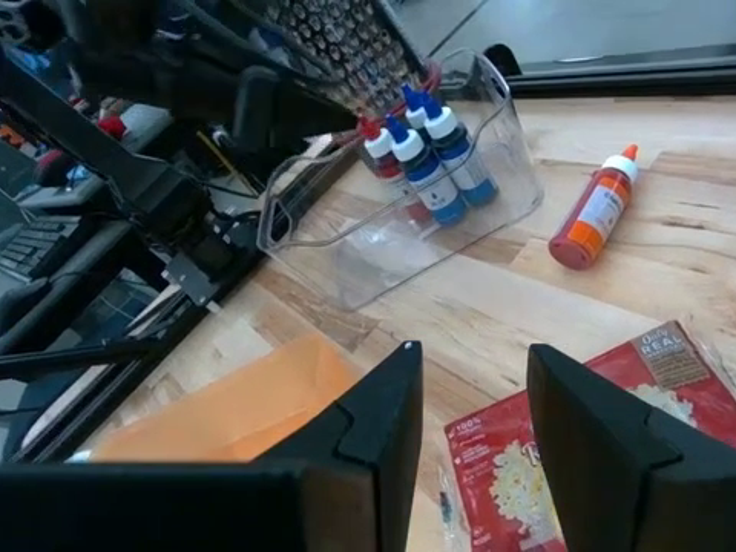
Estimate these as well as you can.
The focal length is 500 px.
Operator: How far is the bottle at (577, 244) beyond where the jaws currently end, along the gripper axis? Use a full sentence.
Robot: Ignoring sideways offset, the bottle at (577, 244) is ahead of the fingertips along the approach axis by 25.2 cm.
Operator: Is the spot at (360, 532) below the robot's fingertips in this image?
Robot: Yes.
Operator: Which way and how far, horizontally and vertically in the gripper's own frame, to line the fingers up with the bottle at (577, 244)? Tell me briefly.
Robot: The gripper should go 9.4 cm right and 4.9 cm down.
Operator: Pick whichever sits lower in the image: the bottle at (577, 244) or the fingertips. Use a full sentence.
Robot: In the image, the fingertips appear lower than the bottle at (577, 244).
